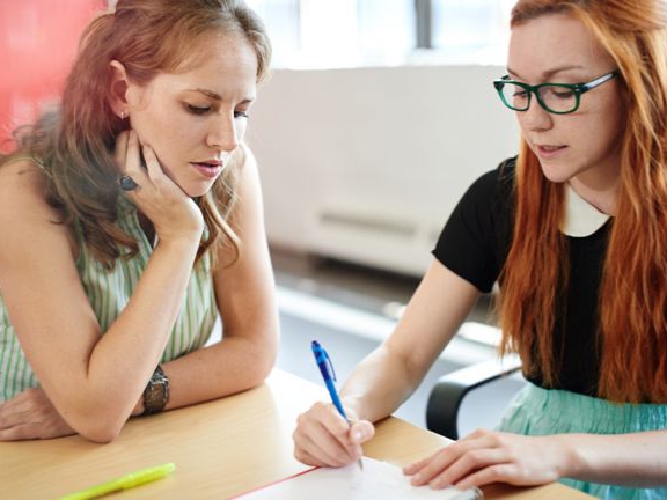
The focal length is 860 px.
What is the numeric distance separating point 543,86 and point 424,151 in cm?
269

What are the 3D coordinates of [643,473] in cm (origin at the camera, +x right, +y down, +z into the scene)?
(37, 27, 104)

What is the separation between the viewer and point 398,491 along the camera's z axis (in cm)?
86

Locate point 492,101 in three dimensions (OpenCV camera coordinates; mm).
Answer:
(620, -579, 3363)

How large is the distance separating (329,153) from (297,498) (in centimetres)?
345

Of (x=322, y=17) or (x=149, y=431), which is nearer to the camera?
(x=149, y=431)

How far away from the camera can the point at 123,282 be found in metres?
0.98

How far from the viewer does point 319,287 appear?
13.4 feet

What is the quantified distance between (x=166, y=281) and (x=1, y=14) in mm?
471

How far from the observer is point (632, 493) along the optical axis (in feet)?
4.02

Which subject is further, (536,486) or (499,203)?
(499,203)

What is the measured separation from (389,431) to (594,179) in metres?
0.49

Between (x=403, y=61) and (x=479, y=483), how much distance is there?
10.2 ft

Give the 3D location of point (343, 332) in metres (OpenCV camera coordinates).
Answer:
(0.04, 0.33, 3.45)

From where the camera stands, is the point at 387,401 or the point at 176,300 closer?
the point at 176,300

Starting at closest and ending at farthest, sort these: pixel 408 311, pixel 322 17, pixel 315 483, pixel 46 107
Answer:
pixel 46 107
pixel 315 483
pixel 408 311
pixel 322 17

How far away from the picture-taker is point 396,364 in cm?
133

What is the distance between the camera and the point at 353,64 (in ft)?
13.2

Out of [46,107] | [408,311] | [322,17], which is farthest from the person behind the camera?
[322,17]

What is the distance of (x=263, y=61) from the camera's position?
0.87 metres

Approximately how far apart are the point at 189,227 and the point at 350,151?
3.15 meters

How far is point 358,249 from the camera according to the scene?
13.7ft

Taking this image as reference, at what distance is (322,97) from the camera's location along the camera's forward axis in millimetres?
4152
